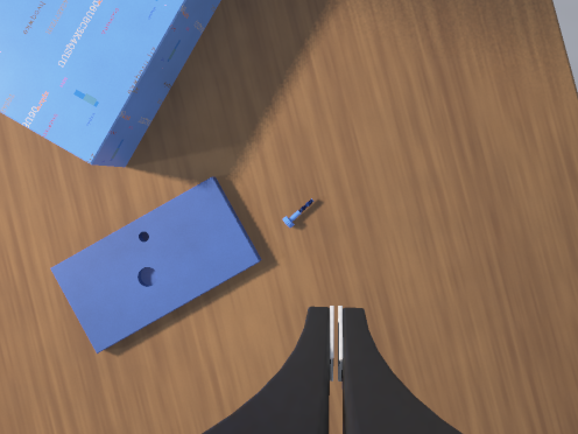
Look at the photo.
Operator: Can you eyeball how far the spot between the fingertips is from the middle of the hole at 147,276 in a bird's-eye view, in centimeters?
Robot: 11
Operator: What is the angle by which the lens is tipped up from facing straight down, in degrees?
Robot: 6
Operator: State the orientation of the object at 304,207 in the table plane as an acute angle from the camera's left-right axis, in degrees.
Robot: 42
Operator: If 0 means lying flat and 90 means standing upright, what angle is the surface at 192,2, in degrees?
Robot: 90
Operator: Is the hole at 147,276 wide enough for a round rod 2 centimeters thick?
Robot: No
